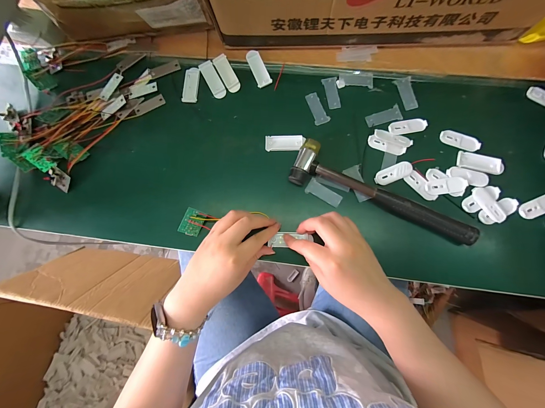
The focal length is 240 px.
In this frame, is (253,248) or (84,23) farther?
(84,23)

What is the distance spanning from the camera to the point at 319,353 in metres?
0.312

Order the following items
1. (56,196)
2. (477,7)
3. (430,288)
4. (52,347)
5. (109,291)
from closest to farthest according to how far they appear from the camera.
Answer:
1. (477,7)
2. (56,196)
3. (109,291)
4. (52,347)
5. (430,288)

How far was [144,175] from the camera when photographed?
336mm

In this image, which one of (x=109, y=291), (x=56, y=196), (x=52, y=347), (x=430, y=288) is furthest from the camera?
(x=430, y=288)

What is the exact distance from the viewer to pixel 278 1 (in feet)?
0.907

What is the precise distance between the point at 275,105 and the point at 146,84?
0.652 ft

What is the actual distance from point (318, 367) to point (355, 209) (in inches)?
7.55

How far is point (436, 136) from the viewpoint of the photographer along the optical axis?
322 millimetres

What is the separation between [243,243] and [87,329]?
914 millimetres

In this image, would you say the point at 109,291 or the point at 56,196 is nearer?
the point at 56,196

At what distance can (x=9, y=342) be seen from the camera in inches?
25.92

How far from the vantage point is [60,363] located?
0.785 meters

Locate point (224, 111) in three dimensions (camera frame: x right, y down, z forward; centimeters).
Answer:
(-7.0, -13.5, 34.7)

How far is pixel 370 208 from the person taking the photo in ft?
1.025

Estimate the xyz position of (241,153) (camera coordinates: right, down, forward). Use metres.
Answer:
(-0.044, -0.071, 0.336)

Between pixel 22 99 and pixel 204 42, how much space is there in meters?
0.290

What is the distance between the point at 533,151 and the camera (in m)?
0.317

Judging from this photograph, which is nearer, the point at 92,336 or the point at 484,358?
the point at 484,358

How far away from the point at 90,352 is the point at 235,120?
3.049ft

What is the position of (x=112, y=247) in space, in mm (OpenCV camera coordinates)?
(-760, 207, 1135)

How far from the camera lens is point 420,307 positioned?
3.084ft

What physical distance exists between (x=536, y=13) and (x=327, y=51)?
9.36 inches
